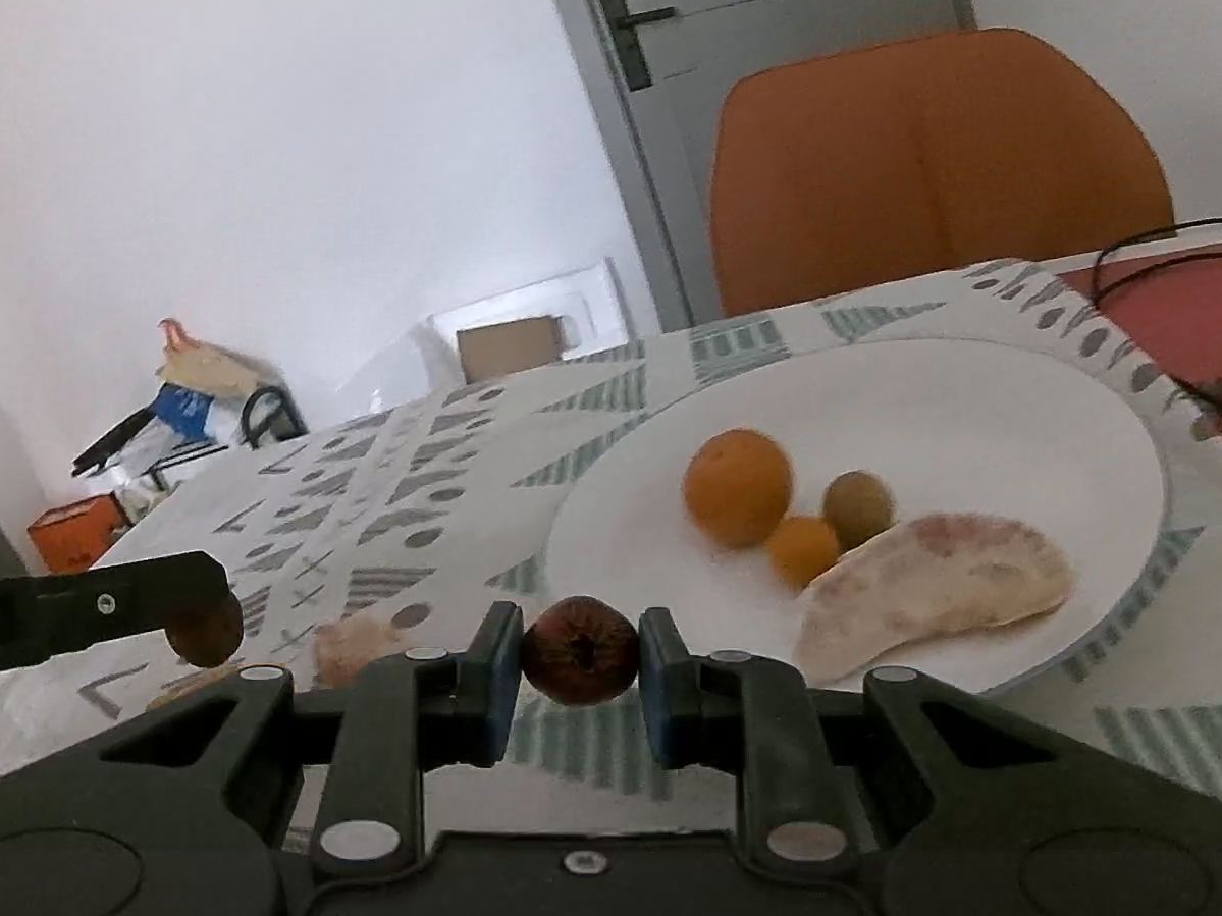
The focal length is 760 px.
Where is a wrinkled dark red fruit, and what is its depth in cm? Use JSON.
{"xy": [580, 648], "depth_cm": 12.3}
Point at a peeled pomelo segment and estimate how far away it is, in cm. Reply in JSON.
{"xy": [942, 592], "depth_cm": 19.9}
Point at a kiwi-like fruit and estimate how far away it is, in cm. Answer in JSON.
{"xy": [857, 508], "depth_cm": 24.1}
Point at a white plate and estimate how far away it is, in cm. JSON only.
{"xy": [1074, 419], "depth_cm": 22.5}
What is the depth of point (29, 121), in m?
1.662
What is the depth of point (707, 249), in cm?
165.0
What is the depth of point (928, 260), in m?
0.678
